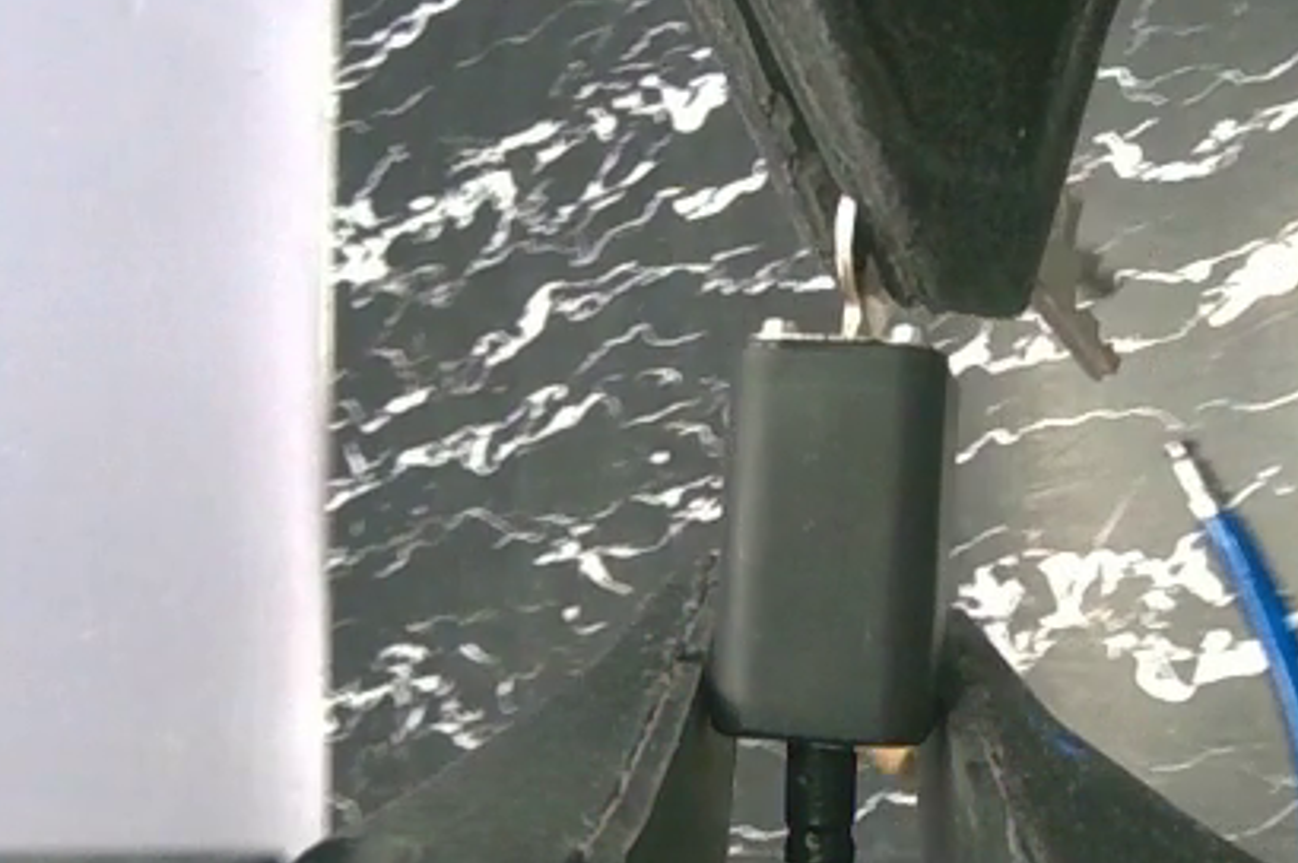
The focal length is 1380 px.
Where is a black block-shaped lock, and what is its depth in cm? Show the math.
Pixel: (845, 398)
Endpoints: (820, 739), (843, 340)
Apparent size = √((843 - 820)² + (739 - 340)²) = 400 px
Physical size ≈ 3.0 cm
Depth = focal length × physical size / apparent size = 1380 × 3.0 / 400 = 10.3 cm
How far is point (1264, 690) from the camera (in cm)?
47.2
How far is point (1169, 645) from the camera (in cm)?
49.4
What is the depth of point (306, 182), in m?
0.843
